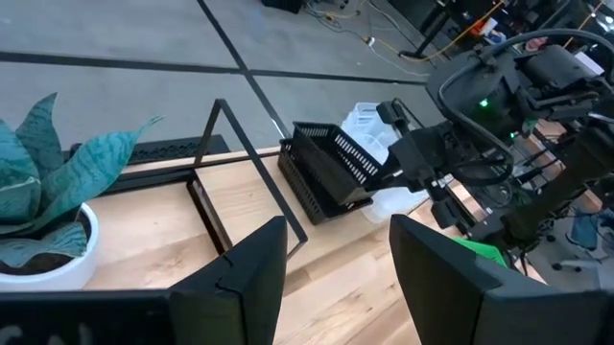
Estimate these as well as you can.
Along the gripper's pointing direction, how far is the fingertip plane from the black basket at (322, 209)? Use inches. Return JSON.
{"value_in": 13.1}
